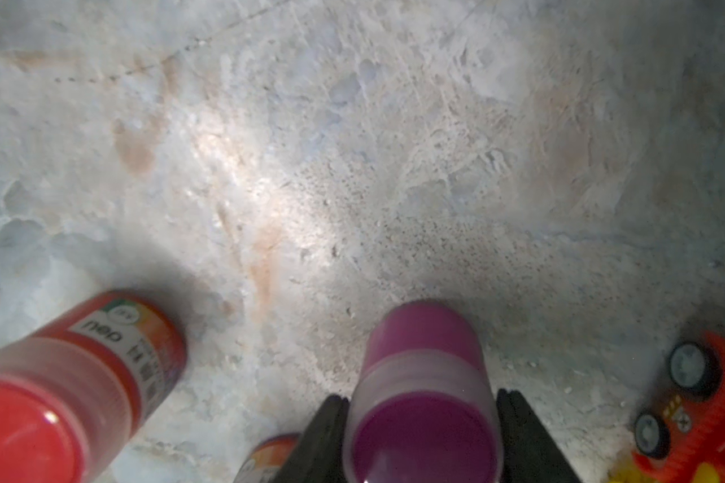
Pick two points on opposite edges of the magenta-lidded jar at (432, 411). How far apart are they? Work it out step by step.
Real size ≈ 3.0 cm
Edge pixels: (346, 423), (495, 404)
Size in pixels = √((495 - 346)² + (423 - 404)²) = 150 px
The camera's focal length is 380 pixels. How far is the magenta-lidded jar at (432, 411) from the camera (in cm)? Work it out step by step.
Distance = focal length · real size / size in pixels = 380 · 3.0 / 150 = 7.6 cm
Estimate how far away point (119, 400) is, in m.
0.087
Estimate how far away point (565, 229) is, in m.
0.102
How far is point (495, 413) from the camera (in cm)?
8.0
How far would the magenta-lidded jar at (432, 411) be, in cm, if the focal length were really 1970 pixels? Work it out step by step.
Distance = focal length · real size / size in pixels = 1970 · 3.0 / 150 = 39.4 cm
